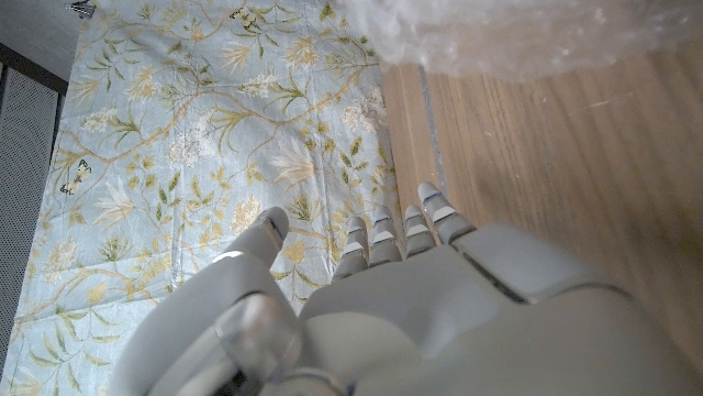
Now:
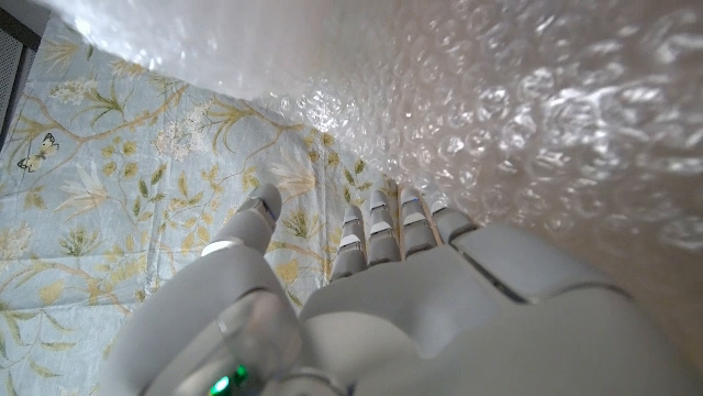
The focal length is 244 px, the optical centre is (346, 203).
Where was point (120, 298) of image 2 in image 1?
[152, 293]
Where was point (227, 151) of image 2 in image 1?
[231, 151]
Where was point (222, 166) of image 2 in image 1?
[228, 166]
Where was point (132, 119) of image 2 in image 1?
[148, 136]
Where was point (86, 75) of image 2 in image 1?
[107, 105]
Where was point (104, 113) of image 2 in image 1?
[125, 135]
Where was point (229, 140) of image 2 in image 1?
[231, 141]
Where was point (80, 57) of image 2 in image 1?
[101, 90]
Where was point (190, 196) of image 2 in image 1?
[203, 197]
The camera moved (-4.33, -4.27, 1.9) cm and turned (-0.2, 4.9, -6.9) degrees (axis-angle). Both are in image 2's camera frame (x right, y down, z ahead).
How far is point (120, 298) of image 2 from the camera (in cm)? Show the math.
Match in image 1: (152, 293)
Lens distortion: small, but non-square pixels can throw off triangulation
Estimated depth ≈ 44.7 cm
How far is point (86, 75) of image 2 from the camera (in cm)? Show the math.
Match in image 1: (107, 105)
Lens distortion: small, but non-square pixels can throw off triangulation
Estimated depth ≈ 58.0 cm
